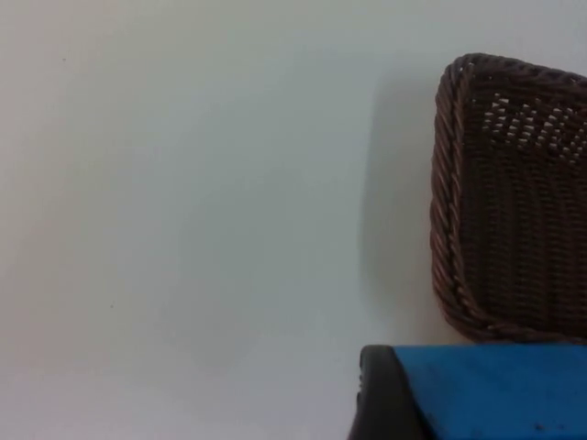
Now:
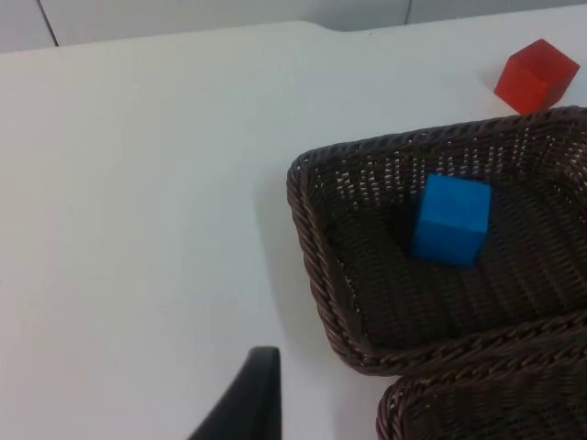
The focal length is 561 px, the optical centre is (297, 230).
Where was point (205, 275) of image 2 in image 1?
[294, 150]
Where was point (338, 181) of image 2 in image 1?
[493, 105]
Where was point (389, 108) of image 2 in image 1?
[559, 55]
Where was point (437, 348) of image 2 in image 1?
[556, 340]
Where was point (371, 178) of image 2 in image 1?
[530, 118]
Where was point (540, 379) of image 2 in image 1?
out of view
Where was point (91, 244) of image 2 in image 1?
[179, 60]
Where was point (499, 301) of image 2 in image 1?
out of view
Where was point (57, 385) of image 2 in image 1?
[90, 198]
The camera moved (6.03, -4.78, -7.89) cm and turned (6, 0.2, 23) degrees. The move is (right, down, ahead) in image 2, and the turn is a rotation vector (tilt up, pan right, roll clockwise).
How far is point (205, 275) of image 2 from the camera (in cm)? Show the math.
In image 1: (294, 150)
Lens distortion: small
Corrected for the turn = (294, 150) rotated by (-6, -0.2, -23) degrees = (273, 216)
Shift in x = 273 − 205 = 68 px
Pixels from centre = 273 − 297 = -24 px
Depth = (focal length × move right − pixels from centre × move ahead) / shift = (561 × 6.03 − (-24) × (-7.89)) / 68 = (3382.83 − 189.36) / 68 = 3193.47 / 68 = 47.0 cm
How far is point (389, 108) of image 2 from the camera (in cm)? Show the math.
In image 1: (559, 55)
Lens distortion: small
Corrected for the turn = (559, 55) rotated by (-6, -0.2, -23) degrees = (473, 33)
Shift in x = 473 − 389 = 84 px
Pixels from centre = 473 − 297 = 176 px
Depth = (focal length × move right − pixels from centre × move ahead) / shift = (561 × 6.03 − 176 × (-7.89)) / 84 = (3382.83 − (-1388.64)) / 84 = 4771.47 / 84 = 56.8 cm
